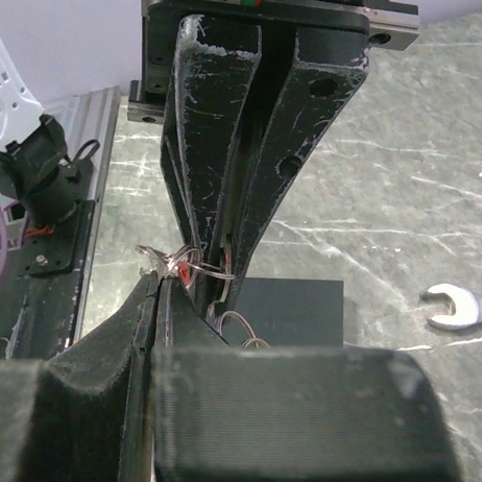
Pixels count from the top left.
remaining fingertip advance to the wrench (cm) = 10.7
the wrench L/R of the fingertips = right
